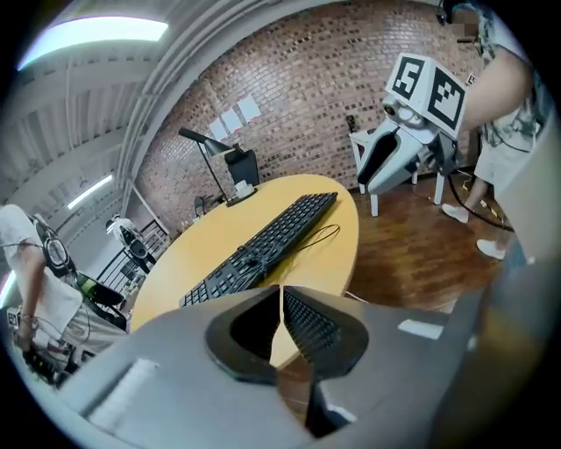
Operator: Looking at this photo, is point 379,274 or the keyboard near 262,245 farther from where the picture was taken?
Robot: Point 379,274
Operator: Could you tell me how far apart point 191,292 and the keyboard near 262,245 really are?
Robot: 0.190 metres
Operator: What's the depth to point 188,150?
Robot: 1.865 metres
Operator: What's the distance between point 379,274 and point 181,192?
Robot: 3.575 metres
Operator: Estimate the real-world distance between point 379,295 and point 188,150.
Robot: 3.077 metres
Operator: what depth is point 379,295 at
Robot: 0.716 metres
